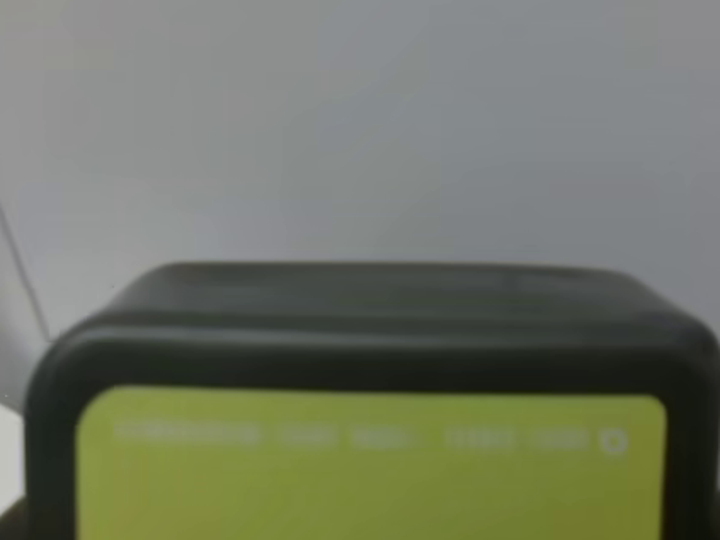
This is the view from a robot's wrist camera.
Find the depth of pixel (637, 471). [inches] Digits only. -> 3.5
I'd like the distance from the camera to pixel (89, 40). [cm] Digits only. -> 47.5
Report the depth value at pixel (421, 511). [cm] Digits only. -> 8.9
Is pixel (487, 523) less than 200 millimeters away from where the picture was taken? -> yes
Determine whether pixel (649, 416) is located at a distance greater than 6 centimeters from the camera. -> yes
